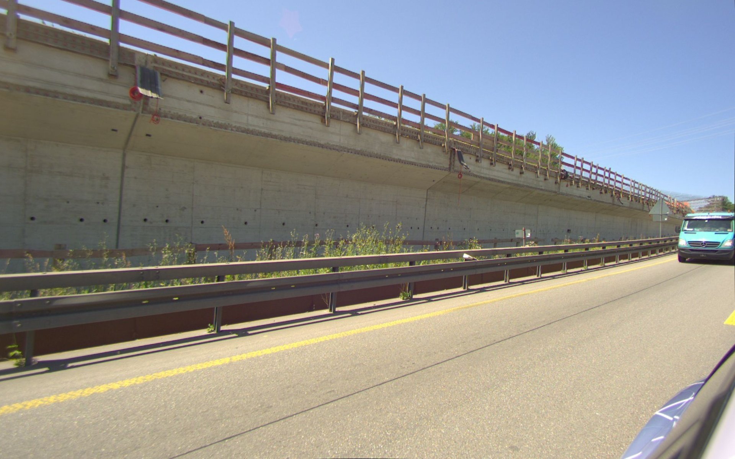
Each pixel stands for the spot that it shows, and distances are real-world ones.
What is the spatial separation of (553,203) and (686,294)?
47.3 ft

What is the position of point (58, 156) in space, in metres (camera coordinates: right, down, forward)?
(-5.91, -1.29, 7.39)

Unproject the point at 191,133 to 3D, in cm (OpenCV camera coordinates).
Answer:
(-373, -193, 829)

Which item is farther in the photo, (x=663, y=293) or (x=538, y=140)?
(x=538, y=140)

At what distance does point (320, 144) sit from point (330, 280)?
4959 mm

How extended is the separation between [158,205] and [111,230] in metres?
1.04

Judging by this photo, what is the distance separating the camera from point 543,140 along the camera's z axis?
18.4 m

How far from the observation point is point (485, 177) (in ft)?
50.9

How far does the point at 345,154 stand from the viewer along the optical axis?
10.8 metres

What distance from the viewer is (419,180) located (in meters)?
13.9

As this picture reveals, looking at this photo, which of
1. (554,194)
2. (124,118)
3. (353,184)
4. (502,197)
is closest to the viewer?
(124,118)

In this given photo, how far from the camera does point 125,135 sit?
7.72 metres

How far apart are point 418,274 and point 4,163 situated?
7.90 meters

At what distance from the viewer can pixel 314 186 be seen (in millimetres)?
11284

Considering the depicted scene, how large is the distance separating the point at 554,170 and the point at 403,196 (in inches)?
422

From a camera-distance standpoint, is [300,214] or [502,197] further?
[502,197]

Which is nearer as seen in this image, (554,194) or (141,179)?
(141,179)

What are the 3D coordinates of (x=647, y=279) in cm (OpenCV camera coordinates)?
(823, 152, 1098)

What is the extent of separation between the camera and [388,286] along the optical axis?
8516 mm

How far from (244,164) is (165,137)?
207cm

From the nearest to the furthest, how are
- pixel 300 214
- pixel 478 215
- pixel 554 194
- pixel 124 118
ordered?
pixel 124 118 → pixel 300 214 → pixel 478 215 → pixel 554 194

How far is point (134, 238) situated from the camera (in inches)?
326

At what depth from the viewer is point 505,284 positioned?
10.0 meters
